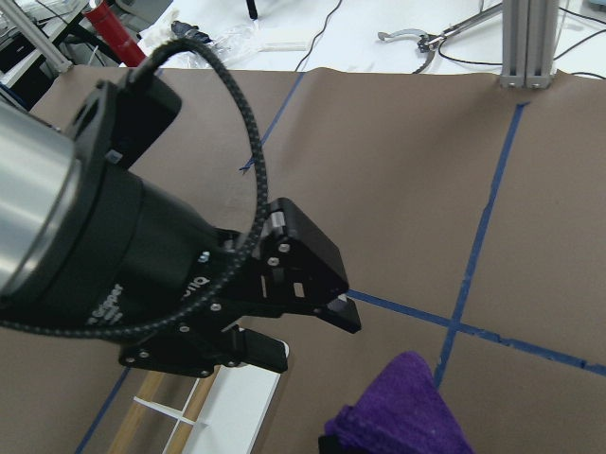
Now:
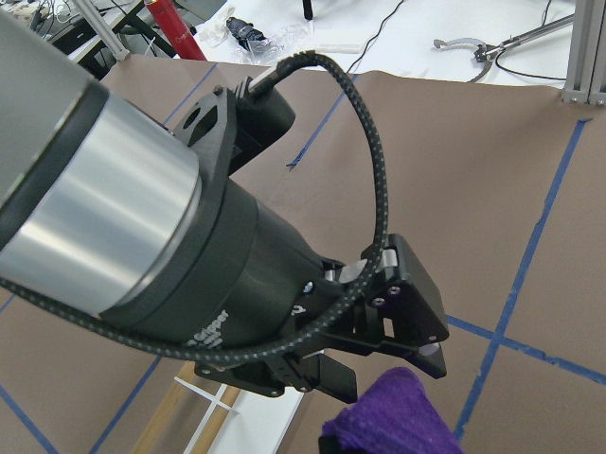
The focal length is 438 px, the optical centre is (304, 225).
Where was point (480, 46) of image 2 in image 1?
[422, 36]
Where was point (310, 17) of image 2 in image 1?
[255, 16]
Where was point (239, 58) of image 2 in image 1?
[186, 62]
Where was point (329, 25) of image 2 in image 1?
[275, 23]
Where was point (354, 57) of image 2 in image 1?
[301, 54]
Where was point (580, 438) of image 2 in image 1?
[538, 415]
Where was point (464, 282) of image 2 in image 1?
[419, 272]
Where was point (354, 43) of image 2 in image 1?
[301, 40]
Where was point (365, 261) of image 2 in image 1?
moved
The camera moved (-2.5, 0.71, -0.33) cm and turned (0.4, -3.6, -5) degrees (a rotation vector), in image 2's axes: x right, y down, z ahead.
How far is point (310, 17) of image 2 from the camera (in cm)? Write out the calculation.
Match in image 1: (255, 16)
Lens distortion: small
Corrected for the turn = (255, 16) rotated by (-0.4, 3.6, 5) degrees = (301, 18)
Parallax in x = 301 − 310 = -9 px, too small to triangulate
Estimated depth ≈ 123.6 cm
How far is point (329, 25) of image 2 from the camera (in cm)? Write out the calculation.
Match in image 1: (275, 23)
Lens distortion: small
Corrected for the turn = (275, 23) rotated by (-0.4, 3.6, 5) degrees = (320, 26)
Parallax in x = 320 − 329 = -9 px, too small to triangulate
Estimated depth ≈ 119.1 cm
